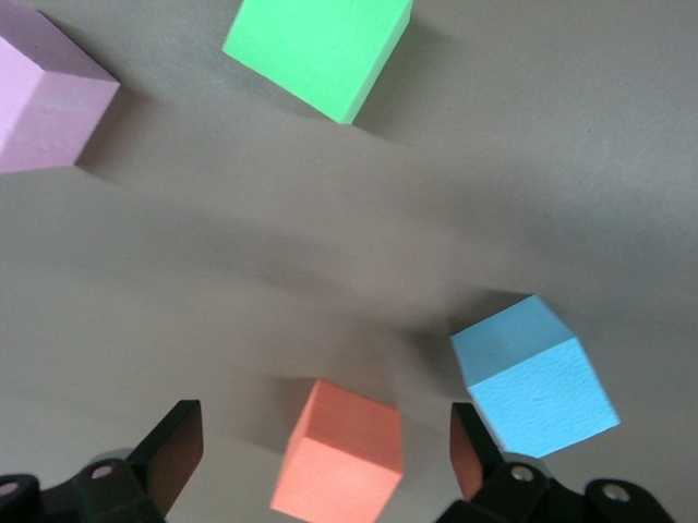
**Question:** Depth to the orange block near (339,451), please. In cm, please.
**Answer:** Approx. 24 centimetres

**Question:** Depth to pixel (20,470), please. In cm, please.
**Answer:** Approx. 35 centimetres

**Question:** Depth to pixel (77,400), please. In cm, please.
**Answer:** Approx. 32 centimetres

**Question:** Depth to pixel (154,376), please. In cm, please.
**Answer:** Approx. 31 centimetres

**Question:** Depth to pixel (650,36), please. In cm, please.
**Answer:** Approx. 22 centimetres

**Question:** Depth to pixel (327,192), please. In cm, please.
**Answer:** Approx. 26 centimetres

